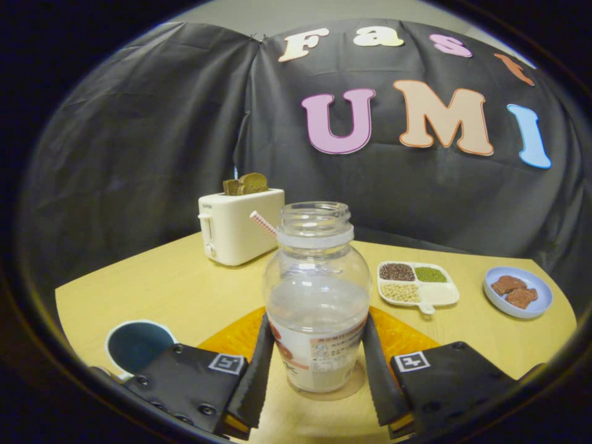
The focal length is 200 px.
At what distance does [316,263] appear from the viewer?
9.7cm

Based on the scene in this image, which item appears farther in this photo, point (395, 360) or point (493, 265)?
point (493, 265)

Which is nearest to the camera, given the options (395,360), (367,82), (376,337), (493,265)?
(395,360)

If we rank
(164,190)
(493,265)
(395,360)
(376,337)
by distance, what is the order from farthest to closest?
(164,190) → (493,265) → (376,337) → (395,360)

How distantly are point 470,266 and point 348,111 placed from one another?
2.243 feet

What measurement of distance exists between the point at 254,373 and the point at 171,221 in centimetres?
96.9

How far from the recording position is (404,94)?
0.472 m

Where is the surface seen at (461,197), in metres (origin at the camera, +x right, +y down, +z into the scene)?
(0.504, -0.097, 0.467)

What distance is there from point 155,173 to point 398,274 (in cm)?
99.0

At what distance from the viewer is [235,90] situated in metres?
0.935

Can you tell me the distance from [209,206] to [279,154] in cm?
59.2

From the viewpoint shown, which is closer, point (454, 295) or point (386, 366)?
point (386, 366)

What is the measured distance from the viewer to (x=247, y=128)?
41.51 inches

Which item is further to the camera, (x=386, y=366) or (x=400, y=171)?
(x=400, y=171)

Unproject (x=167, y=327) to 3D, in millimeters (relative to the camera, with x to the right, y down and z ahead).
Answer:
(-206, 177, 221)

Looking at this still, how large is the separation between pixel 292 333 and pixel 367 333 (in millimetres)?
47

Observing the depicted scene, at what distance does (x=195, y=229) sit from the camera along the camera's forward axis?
37.44 inches

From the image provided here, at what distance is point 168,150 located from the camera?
0.759 metres

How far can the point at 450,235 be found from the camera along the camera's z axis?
1.707 ft

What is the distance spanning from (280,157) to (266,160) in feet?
0.377

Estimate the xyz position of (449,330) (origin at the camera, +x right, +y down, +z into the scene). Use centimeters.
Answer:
(20.1, 16.8, 17.3)

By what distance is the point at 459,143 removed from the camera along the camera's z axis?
0.424 meters

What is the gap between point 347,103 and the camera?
1.996ft
